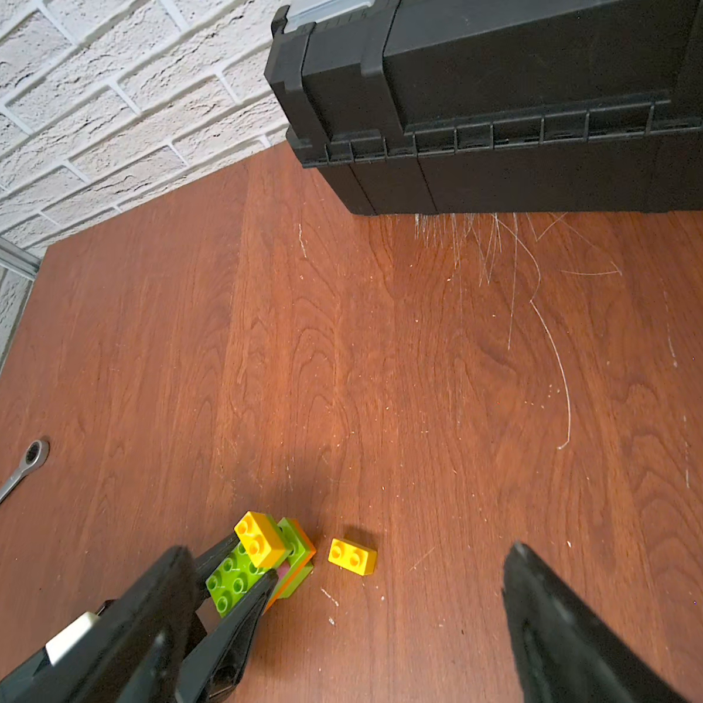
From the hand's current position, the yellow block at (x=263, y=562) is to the left.
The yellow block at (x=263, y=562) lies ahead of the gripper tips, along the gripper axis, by 12.4 centimeters.
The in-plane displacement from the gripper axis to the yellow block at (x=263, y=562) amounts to 6.4 centimeters to the left and 16.8 centimeters down.
